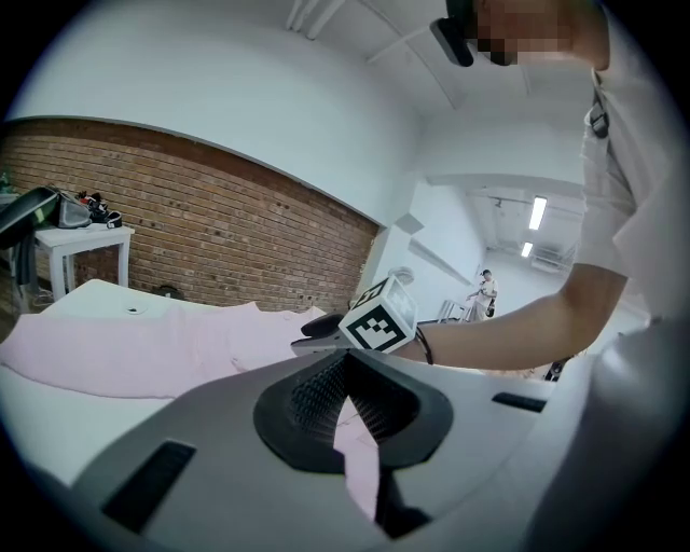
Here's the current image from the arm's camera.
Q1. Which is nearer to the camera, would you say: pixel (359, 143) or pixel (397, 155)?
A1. Should be pixel (359, 143).

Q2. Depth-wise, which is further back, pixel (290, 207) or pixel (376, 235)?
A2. Pixel (376, 235) is farther.

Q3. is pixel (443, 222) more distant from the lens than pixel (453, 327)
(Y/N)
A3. Y

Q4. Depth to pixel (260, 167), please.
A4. The camera is 1.03 m from pixel (260, 167).

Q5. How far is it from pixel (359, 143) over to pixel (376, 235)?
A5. Around 0.99 m, point to point.

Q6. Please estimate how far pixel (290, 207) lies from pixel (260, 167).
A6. Around 0.39 m, point to point.

